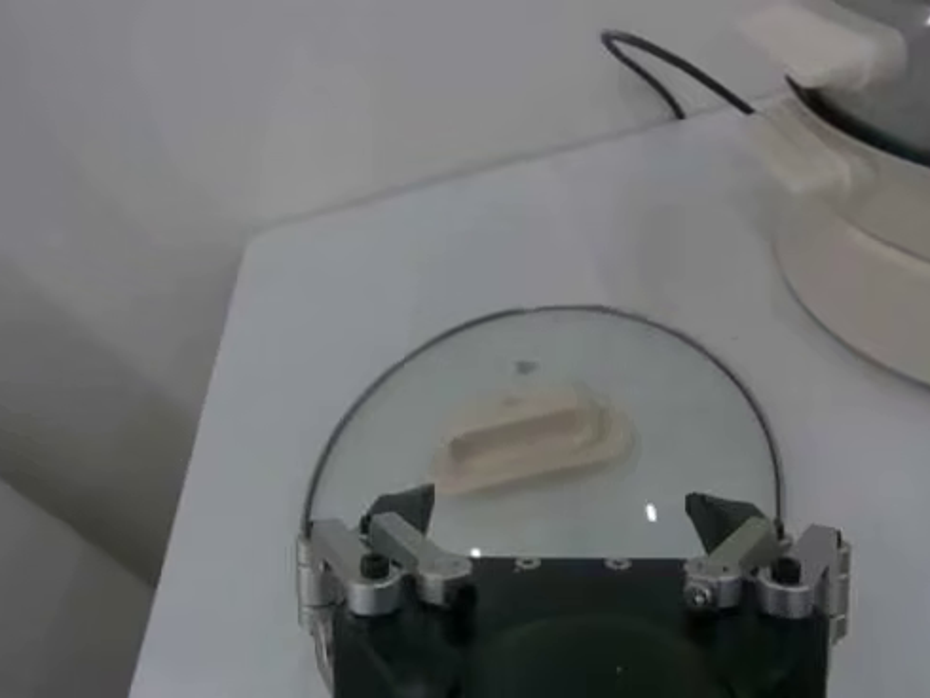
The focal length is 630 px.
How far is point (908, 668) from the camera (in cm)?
27.3
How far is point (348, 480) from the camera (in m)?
0.39
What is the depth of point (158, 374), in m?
0.69
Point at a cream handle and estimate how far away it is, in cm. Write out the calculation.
Position in the image: (522, 437)
Opposite edges: (435, 456), (622, 412)
Apparent span = √((622 − 435)² + (456 − 412)²) = 192 px
True span ≈ 10.8 cm
Depth = focal length × true span / apparent span = 630 × 10.8 / 192 = 35.4 cm
